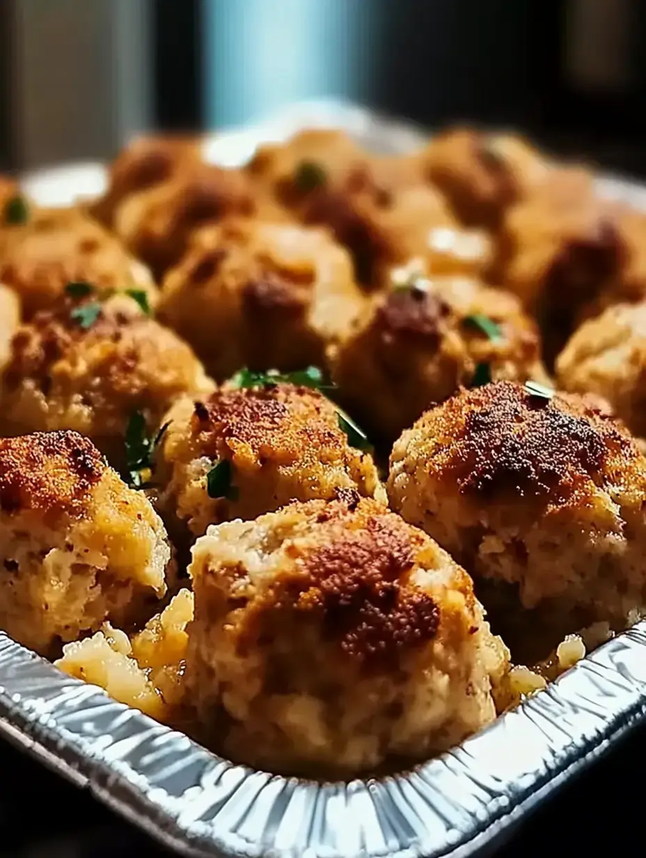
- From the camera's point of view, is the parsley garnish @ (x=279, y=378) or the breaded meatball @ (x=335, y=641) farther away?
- That's the parsley garnish.
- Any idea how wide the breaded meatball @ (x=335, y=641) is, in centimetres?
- I'd say 4.4cm.
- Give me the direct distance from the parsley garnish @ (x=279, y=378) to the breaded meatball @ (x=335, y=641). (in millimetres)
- My estimate is 92mm.
